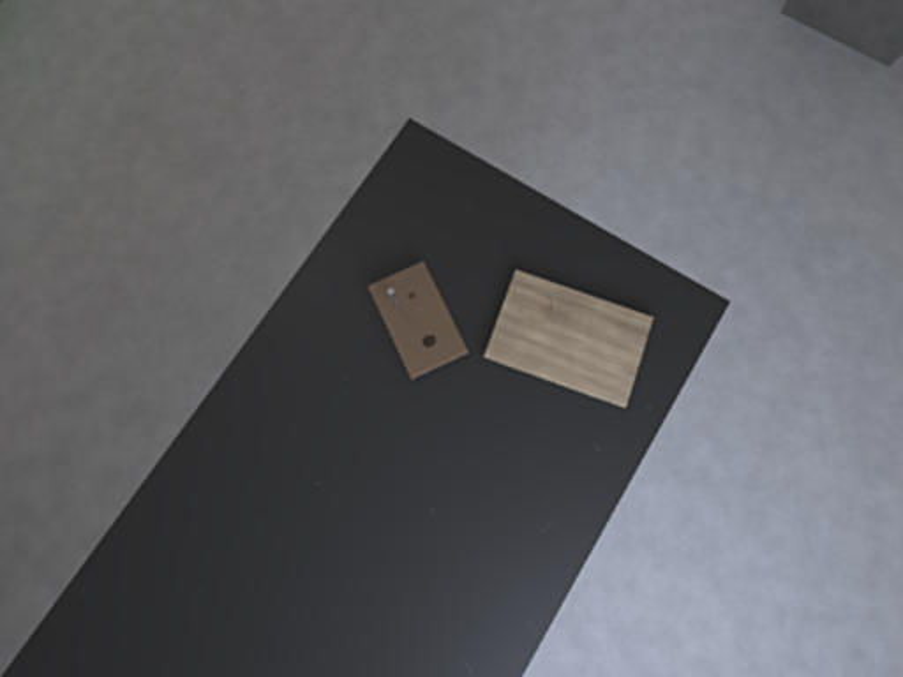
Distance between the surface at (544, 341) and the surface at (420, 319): 18 cm
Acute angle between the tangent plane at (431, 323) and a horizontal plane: 0°
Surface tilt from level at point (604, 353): 0°
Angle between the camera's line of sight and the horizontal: 76°
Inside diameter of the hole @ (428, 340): 2 cm
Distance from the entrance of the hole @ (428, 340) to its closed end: 1 cm
